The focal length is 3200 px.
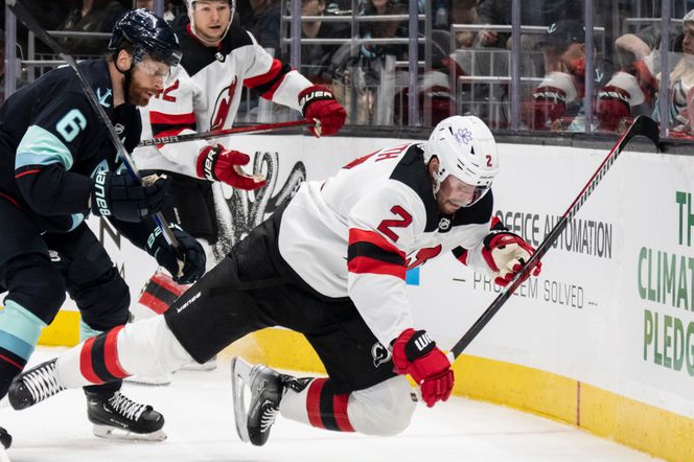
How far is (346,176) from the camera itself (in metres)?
8.20

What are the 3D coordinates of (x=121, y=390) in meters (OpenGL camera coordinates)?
(-0.79, -0.56, -11.26)

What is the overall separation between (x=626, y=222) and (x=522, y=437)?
0.77 metres

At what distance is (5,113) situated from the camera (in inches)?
337

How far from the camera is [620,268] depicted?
9.35 m

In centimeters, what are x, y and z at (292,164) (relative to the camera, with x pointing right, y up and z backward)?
(-21, 26, -1232)

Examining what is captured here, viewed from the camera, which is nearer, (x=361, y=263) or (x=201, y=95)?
(x=361, y=263)

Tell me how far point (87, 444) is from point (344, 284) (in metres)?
1.41

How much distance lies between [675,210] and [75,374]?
1.68 metres

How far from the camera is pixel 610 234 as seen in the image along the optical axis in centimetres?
948

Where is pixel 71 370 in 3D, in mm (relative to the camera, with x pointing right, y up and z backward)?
(-735, -373, -8530)

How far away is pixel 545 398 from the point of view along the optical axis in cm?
1018

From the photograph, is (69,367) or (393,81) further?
(393,81)

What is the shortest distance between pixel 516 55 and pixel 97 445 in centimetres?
264

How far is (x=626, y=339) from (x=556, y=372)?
0.86 m

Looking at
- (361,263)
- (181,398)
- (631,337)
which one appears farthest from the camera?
(181,398)

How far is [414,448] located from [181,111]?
2.13 metres

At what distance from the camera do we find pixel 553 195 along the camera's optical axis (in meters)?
10.2

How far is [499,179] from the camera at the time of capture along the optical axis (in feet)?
34.9

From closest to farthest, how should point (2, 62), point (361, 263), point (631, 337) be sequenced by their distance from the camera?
point (361, 263) < point (631, 337) < point (2, 62)

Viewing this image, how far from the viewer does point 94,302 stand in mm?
9085

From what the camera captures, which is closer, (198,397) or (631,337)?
(631,337)

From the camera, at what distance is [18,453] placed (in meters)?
8.94
